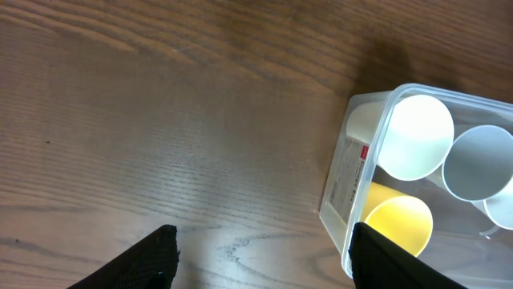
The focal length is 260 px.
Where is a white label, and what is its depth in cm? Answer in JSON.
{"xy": [351, 157], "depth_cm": 26.4}
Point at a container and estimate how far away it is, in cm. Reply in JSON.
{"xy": [467, 252], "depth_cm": 38.2}
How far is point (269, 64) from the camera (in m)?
0.287
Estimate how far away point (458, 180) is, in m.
0.257
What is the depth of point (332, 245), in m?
0.347
